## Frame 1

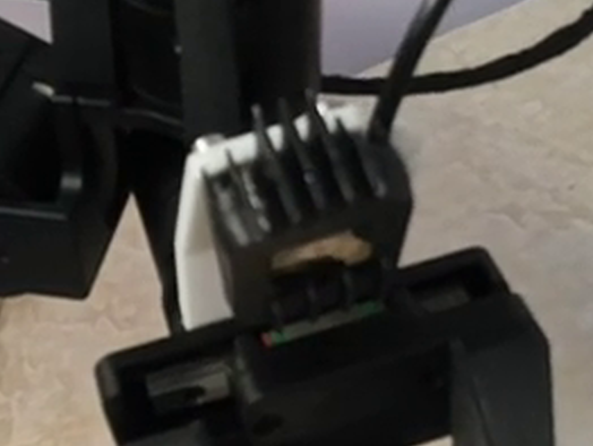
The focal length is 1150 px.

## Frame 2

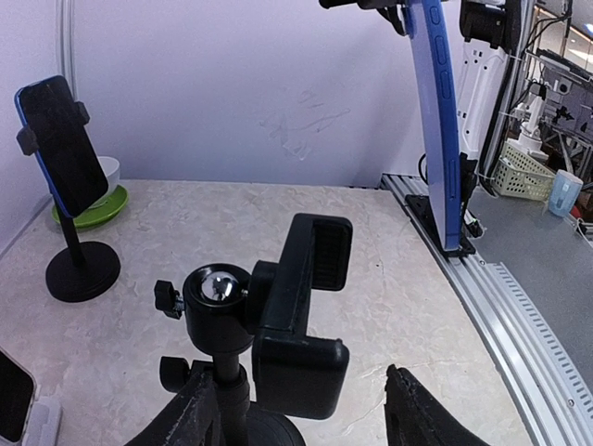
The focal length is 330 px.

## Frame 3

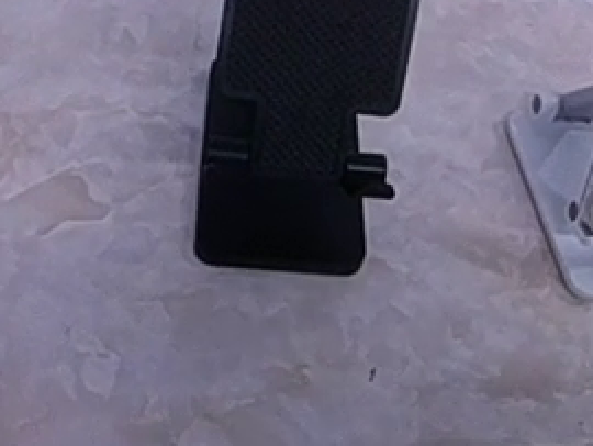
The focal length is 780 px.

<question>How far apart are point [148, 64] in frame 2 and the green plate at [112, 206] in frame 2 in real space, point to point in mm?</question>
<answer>306 millimetres</answer>
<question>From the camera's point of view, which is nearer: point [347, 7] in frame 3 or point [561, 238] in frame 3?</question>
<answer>point [347, 7] in frame 3</answer>
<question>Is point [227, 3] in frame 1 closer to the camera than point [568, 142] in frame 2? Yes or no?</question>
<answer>yes</answer>
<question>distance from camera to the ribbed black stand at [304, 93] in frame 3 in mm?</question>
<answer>276 millimetres</answer>
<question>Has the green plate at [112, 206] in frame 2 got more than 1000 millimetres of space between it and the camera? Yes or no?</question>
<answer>no</answer>
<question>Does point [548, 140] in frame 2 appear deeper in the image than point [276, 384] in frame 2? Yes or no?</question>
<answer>yes</answer>
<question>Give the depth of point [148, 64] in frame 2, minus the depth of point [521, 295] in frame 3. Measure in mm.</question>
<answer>246 millimetres</answer>
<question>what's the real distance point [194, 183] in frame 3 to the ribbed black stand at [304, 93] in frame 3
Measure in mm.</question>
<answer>80 millimetres</answer>
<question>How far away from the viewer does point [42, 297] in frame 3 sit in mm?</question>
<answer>290 millimetres</answer>
